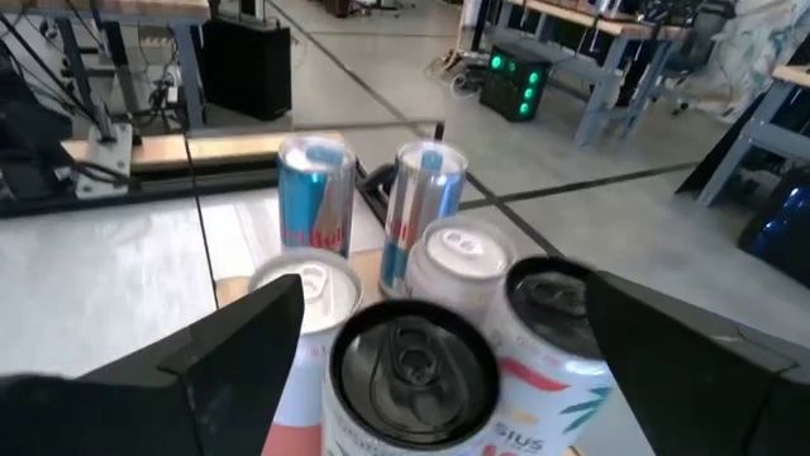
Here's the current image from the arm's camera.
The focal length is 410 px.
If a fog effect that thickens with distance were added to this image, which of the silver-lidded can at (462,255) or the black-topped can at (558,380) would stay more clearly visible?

The black-topped can

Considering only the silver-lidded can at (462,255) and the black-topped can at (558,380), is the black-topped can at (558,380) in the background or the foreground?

The foreground

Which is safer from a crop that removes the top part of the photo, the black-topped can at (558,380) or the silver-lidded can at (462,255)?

The black-topped can

